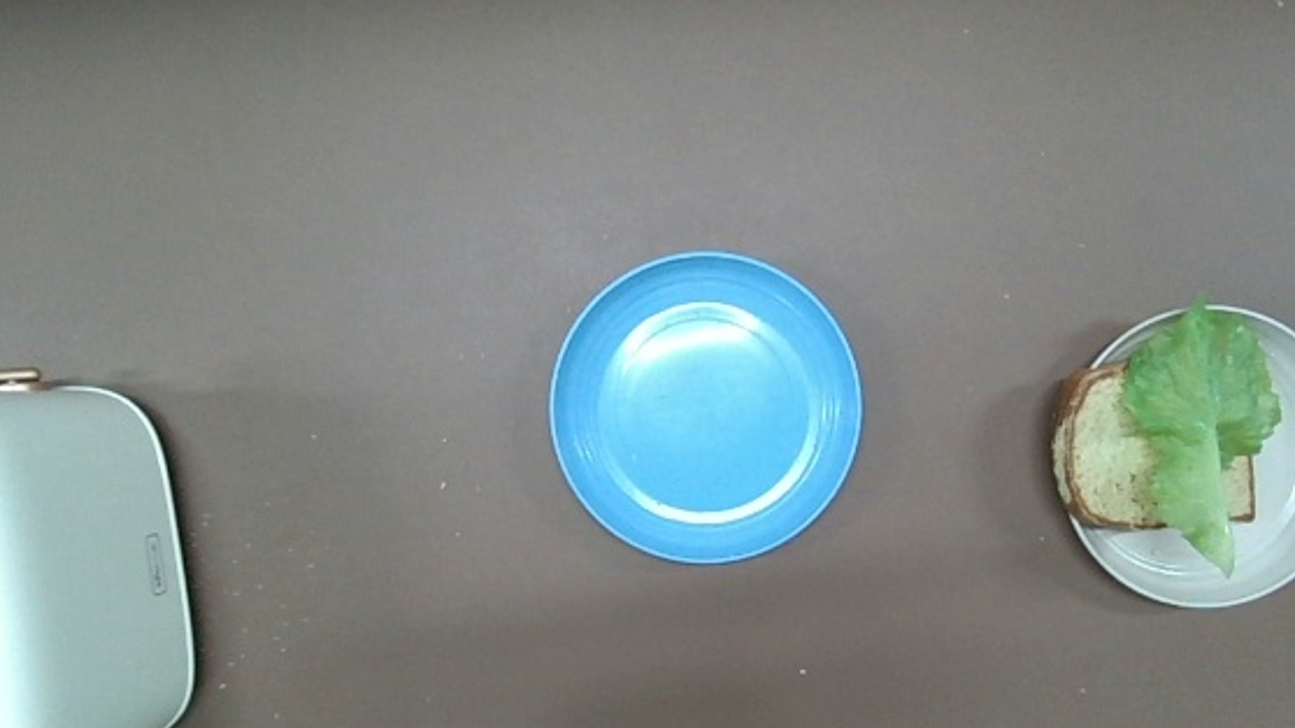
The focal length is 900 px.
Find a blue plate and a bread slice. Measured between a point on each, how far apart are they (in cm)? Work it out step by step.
Blue plate: pixel (707, 377), depth ≈ 59.2 cm
Bread slice: pixel (1100, 452), depth ≈ 56.4 cm
Difference in the image plane ≈ 25.1 cm
Depth difference = 59.2 - 56.4 = 2.8 cm
Distance = sqrt(difference in the image plane^2 + depth difference^2) = sqrt(25.1^2 + 2.8^2) = 25.3 cm
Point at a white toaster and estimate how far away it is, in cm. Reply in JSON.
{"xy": [61, 594], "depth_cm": 46.4}
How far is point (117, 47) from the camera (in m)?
0.584
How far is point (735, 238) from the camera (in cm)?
59.8
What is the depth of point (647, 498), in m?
0.593
